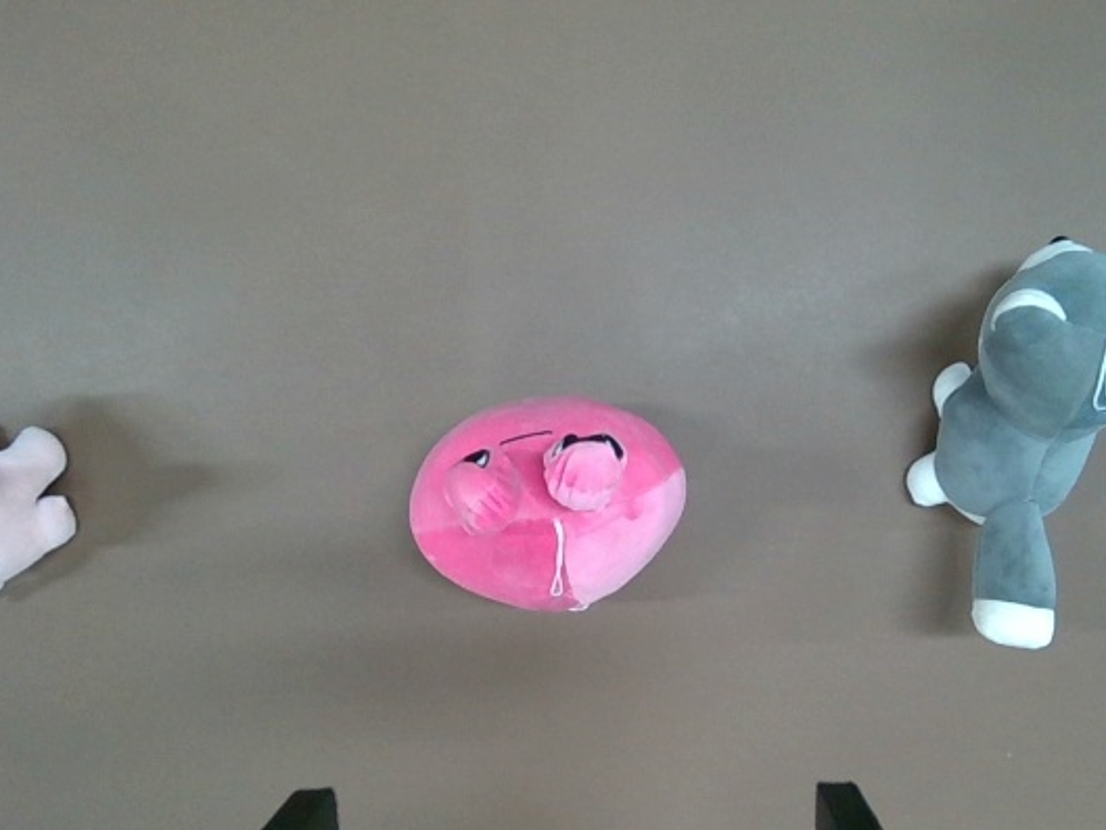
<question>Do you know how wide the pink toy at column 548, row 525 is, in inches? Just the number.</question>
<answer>7.3</answer>
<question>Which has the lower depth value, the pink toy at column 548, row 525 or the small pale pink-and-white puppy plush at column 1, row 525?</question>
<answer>pink toy</answer>
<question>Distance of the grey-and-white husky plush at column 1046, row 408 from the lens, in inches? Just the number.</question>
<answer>19.9</answer>
